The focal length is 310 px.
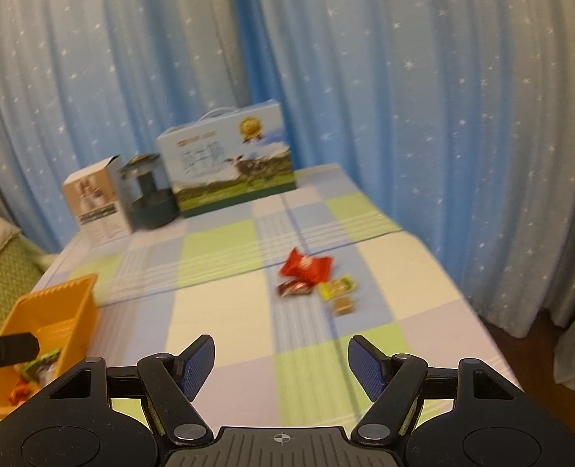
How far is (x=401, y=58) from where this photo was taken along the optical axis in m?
0.698

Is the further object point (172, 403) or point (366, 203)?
point (366, 203)

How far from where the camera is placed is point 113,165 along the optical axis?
66.7 centimetres

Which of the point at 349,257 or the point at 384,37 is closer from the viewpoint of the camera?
the point at 349,257

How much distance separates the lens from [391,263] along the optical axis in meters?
0.444

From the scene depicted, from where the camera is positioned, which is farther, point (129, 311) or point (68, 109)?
point (68, 109)

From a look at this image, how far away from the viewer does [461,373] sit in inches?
2.87

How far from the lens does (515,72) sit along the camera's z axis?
25.43 inches

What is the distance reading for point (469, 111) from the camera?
76.5cm

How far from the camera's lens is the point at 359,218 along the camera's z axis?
563 millimetres

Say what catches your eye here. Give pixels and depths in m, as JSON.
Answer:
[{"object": "small dark red candy", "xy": [294, 289], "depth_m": 0.422}, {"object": "red packet", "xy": [307, 265], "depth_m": 0.438}, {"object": "small brown square sweet", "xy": [343, 305], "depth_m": 0.378}]

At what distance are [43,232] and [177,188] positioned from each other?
113.4 cm

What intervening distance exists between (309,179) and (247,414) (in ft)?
1.942

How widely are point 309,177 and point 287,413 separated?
0.597 m

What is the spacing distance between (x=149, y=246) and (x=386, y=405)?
65.2cm

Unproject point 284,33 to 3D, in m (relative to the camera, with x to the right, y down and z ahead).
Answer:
(-0.006, -0.517, 0.690)

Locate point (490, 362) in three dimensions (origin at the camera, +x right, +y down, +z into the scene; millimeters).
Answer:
(221, 132, 265)

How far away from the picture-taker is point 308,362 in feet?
1.071
